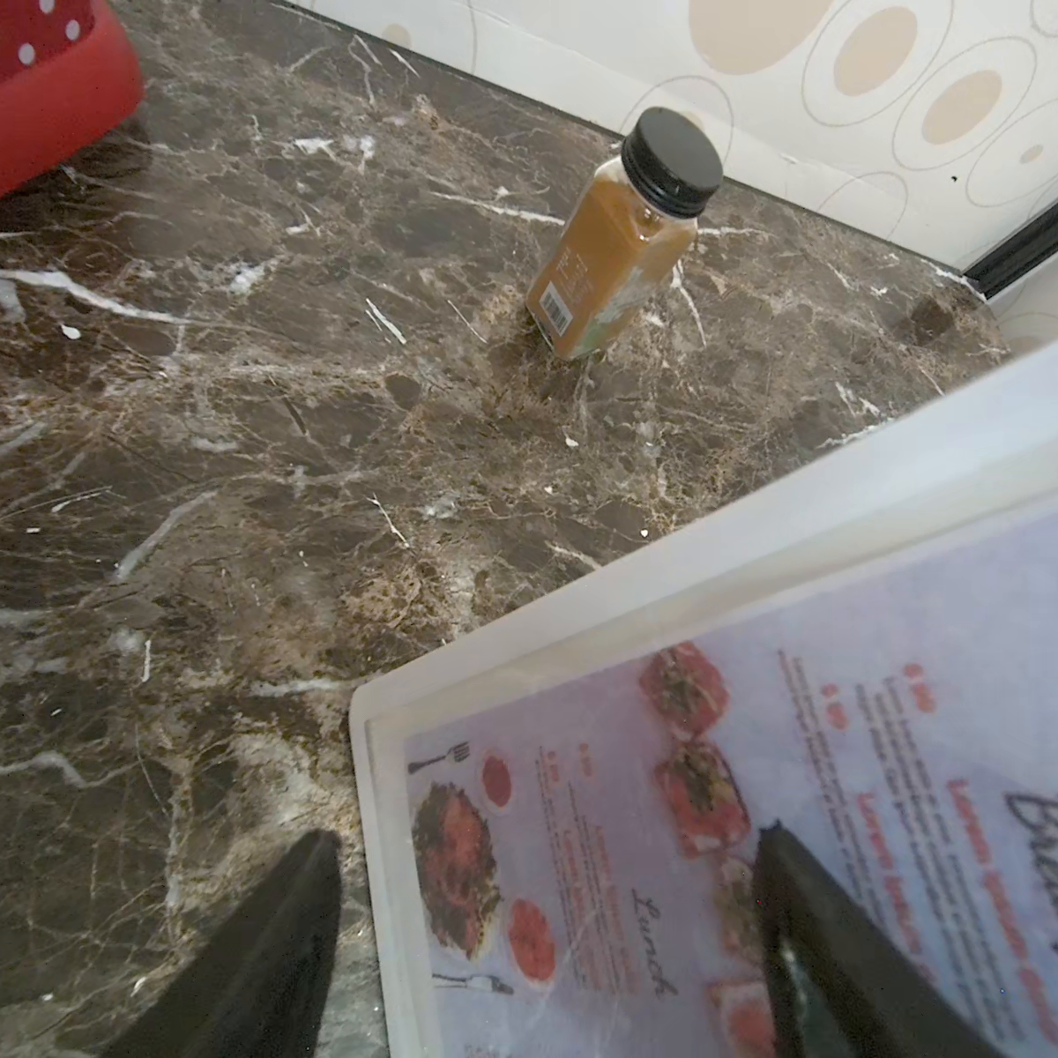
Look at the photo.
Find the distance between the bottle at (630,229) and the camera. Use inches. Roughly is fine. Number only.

10

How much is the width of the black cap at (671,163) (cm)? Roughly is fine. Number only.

4

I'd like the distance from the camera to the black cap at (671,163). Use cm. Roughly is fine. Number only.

24

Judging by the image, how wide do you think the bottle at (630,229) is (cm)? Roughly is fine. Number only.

5

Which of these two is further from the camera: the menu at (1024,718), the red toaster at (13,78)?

red toaster

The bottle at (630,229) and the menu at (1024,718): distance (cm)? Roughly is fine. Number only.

23

